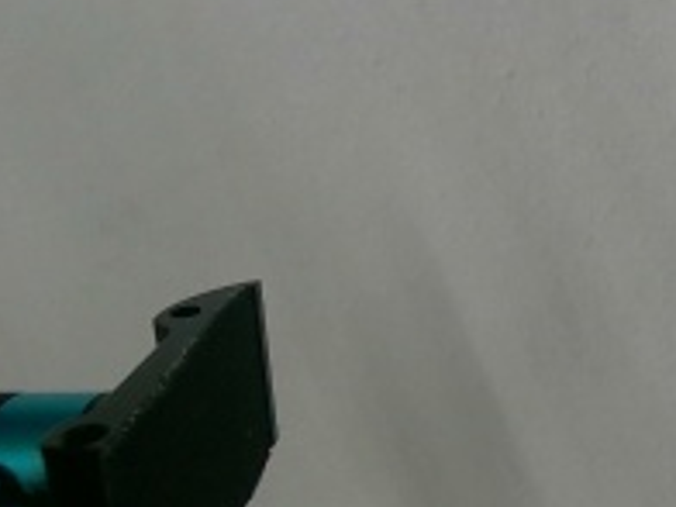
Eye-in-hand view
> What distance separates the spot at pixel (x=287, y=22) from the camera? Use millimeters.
Somewhere near 189 mm.
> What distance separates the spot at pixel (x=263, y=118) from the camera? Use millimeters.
Somewhere near 187 mm.
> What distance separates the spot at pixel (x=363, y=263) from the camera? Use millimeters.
Somewhere near 180 mm.
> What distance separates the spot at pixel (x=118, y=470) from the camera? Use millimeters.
Somewhere near 68 mm.
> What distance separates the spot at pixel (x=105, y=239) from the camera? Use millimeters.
Somewhere near 189 mm.
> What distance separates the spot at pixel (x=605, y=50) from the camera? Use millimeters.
Somewhere near 178 mm.
